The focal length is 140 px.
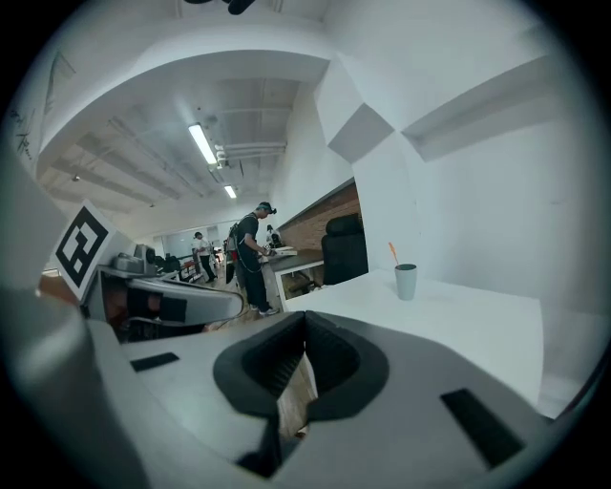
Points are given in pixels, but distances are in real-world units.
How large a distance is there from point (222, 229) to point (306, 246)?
3495 millimetres

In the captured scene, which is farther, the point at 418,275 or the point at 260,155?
the point at 260,155

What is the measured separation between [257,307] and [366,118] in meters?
2.37

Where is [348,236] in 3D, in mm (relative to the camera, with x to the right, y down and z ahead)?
(351, -54, 1142)

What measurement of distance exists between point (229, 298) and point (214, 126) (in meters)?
3.05

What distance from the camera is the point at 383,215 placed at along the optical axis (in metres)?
0.73

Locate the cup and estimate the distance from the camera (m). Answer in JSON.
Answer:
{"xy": [407, 283], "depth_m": 0.418}

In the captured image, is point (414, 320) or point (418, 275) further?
point (418, 275)

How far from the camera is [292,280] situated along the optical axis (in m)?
3.23

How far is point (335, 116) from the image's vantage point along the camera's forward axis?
0.68m

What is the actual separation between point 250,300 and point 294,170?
7.222 ft

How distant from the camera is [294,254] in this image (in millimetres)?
2109

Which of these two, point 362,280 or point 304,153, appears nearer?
point 362,280

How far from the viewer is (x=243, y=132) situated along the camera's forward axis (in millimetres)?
2196

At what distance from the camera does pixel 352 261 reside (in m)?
1.09

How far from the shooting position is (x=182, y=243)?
13.743ft

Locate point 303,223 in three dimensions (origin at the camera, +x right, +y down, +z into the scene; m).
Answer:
(-0.051, -0.395, 2.823)

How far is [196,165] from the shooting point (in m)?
3.13
